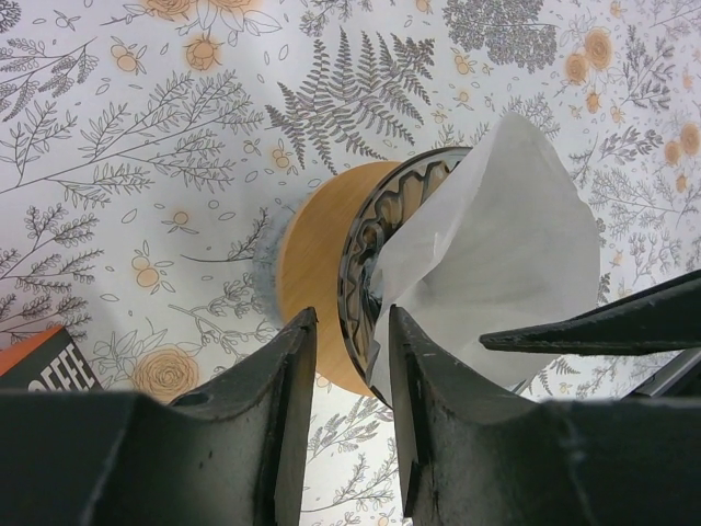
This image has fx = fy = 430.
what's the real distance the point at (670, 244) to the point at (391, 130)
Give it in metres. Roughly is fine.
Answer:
It's about 0.39 m.
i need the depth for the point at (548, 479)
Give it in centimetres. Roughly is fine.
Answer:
3 cm.
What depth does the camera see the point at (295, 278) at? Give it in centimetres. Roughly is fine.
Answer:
It's 20 cm away.
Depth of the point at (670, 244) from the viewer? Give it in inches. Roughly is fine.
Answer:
The camera is 20 in from the point at (670, 244).
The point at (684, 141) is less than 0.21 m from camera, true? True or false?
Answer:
false
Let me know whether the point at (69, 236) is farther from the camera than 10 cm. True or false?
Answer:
true
